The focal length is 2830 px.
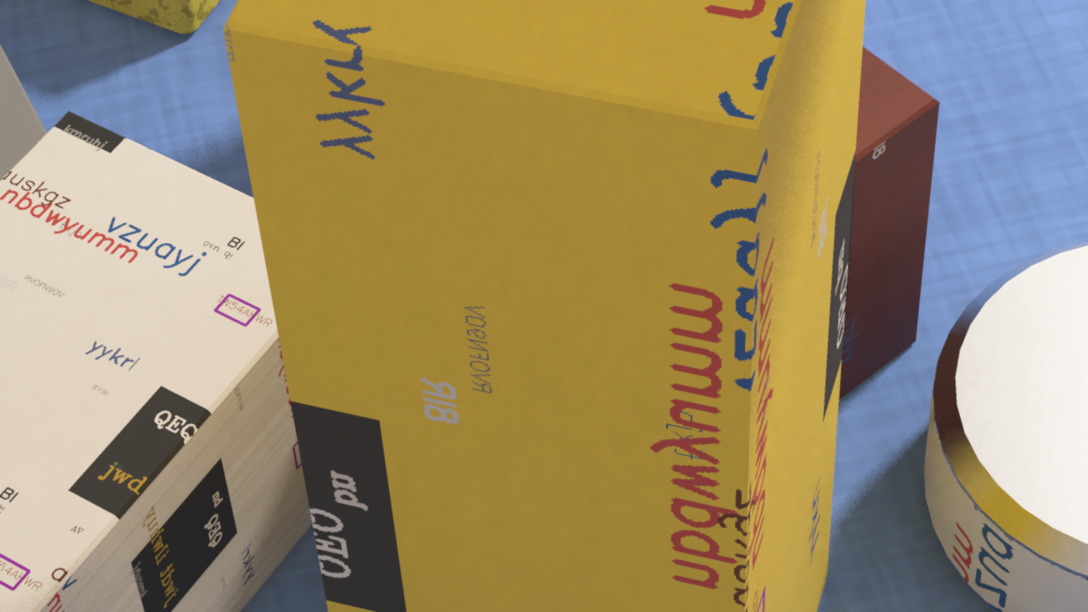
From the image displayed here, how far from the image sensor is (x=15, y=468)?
0.507m

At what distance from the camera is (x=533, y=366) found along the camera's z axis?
40.8 centimetres

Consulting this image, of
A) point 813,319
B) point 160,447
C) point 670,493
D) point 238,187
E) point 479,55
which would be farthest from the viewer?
point 238,187

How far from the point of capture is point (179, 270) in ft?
1.754

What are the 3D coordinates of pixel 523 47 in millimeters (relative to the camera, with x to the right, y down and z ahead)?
(-3, -33, 366)

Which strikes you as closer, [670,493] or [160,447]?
[670,493]

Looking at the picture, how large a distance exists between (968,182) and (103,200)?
7.64 inches

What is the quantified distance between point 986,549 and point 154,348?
0.528 ft

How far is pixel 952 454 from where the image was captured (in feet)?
1.764

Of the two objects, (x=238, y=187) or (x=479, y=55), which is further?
(x=238, y=187)

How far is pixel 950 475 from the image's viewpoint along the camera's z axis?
0.539 metres

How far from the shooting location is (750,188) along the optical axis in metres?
0.365

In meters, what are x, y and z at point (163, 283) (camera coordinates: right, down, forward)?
(-0.072, -0.004, 0.533)

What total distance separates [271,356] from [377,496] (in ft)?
0.276

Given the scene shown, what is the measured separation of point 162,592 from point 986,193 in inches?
8.19

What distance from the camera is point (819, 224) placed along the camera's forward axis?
1.428 feet

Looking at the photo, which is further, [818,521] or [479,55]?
[818,521]

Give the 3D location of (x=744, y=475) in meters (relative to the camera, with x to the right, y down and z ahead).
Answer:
(0.029, 0.025, 0.414)

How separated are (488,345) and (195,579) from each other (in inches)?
5.81

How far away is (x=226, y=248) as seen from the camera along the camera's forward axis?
538mm

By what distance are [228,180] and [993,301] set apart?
0.178m

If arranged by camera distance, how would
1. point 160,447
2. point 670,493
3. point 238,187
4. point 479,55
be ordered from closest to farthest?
point 479,55, point 670,493, point 160,447, point 238,187

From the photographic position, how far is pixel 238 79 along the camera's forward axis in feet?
1.241
